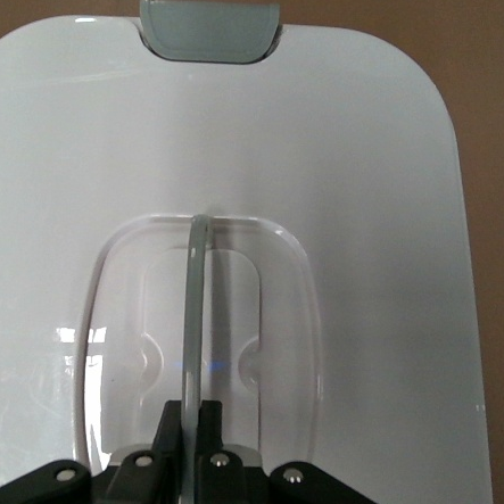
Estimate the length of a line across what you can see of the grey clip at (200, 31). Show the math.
Physical span ≈ 6.1 cm
Endpoints: (143, 29), (275, 34)
Span in the image = √((275 − 143)² + (34 − 29)²) = 132 px
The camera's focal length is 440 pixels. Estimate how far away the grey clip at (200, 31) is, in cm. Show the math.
Depth = focal length × physical span ÷ span in the image = 440 × 6.1 ÷ 132 = 20.3 cm
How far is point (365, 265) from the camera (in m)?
0.191
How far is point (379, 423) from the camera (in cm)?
17.7
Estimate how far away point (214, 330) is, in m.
0.182
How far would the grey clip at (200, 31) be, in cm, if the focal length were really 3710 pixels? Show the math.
Depth = focal length × physical span ÷ span in the image = 3710 × 6.1 ÷ 132 = 171.4 cm
